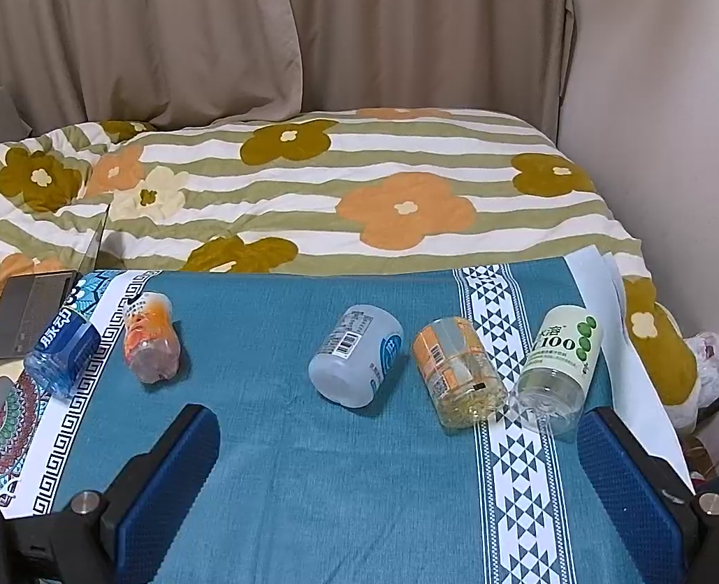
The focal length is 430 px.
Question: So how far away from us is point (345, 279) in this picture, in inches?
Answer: 19.6 in

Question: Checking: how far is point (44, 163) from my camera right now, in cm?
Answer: 108.0 cm

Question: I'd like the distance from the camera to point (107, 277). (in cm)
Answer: 52.8 cm

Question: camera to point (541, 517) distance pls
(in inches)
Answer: 11.1 in

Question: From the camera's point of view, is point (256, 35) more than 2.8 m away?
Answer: no

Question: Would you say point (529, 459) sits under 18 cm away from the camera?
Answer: no

